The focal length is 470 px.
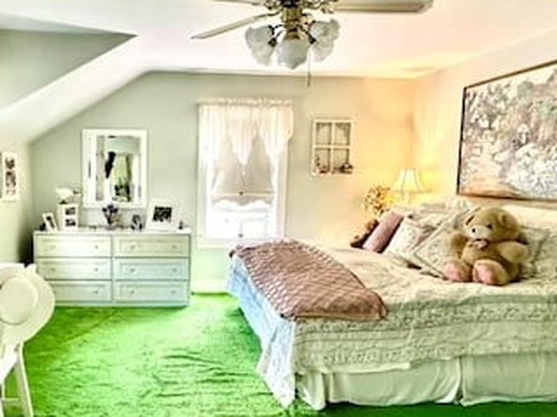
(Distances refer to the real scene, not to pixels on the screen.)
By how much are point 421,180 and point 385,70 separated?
1.11 meters

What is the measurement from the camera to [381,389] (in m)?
2.72

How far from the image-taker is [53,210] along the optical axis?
4.31 meters

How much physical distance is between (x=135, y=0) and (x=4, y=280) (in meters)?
1.72

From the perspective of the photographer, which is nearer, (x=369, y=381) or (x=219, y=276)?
(x=369, y=381)

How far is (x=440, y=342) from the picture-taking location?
278cm

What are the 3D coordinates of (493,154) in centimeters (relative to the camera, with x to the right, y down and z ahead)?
(158, -41, 411)

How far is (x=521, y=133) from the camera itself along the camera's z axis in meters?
3.85

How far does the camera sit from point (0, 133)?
10.8ft

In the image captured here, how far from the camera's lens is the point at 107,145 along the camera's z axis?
442cm

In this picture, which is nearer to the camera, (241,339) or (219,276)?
(241,339)

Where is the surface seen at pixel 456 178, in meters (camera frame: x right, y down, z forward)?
(1.47, -0.25, 4.55)

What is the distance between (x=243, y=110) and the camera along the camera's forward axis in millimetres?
4756

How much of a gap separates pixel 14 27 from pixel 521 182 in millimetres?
3740

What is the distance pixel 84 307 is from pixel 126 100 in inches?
79.7

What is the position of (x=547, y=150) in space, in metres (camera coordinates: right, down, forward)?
(1.72, -0.38, 3.64)

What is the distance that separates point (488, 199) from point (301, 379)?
2.39m

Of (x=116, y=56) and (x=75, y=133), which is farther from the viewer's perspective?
(x=75, y=133)

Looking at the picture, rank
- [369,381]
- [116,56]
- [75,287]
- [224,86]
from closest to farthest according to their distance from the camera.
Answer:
[369,381]
[116,56]
[75,287]
[224,86]

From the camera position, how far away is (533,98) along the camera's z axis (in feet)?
12.3

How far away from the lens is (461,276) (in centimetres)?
318

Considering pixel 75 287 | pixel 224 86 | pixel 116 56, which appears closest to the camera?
pixel 116 56

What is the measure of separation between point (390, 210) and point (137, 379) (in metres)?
2.96
